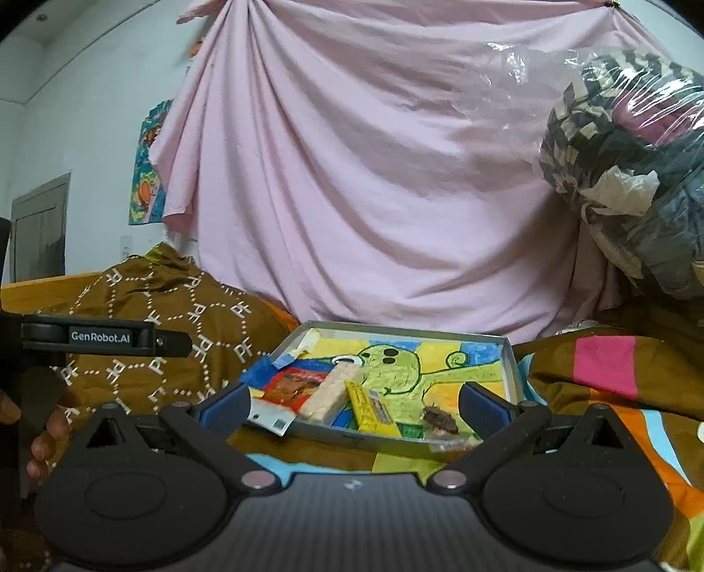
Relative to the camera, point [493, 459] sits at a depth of 6 cm.
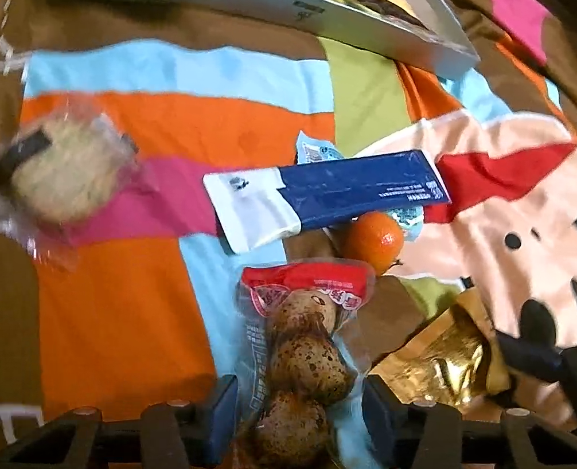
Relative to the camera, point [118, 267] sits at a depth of 17 cm.
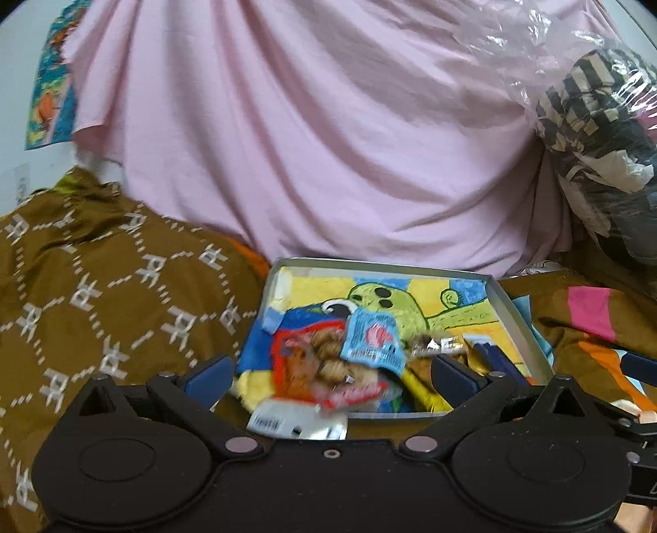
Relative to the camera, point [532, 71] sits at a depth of 36 cm.
